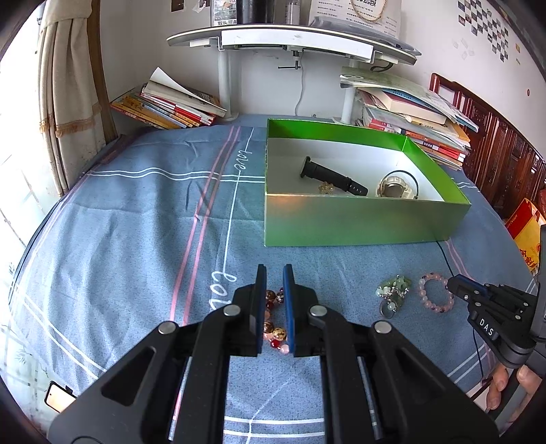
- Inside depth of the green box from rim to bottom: 72 mm
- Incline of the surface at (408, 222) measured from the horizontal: 90°
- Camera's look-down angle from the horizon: 47°
